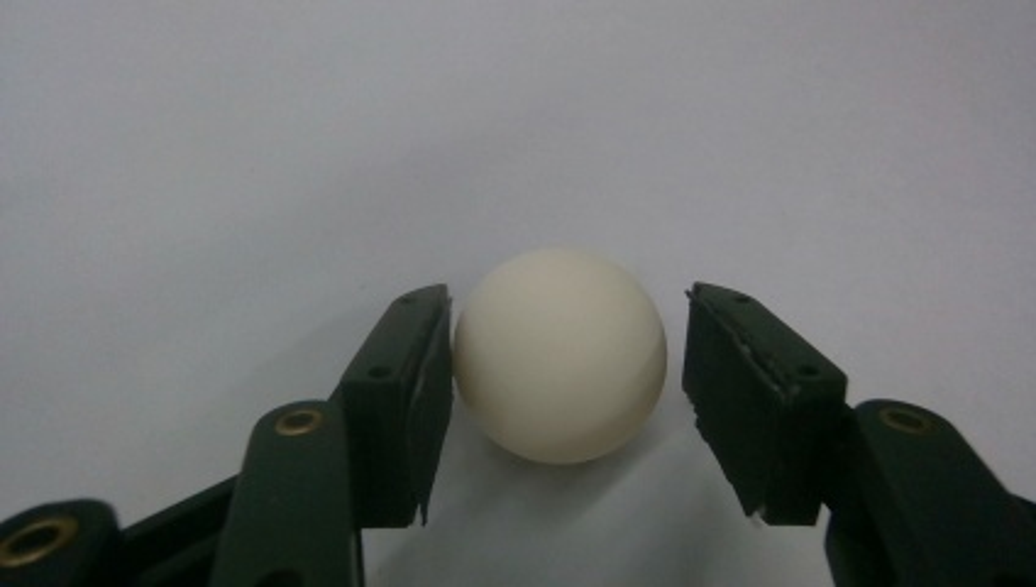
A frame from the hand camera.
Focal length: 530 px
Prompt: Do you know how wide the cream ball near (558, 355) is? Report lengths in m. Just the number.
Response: 0.034

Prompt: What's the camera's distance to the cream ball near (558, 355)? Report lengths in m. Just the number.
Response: 0.076

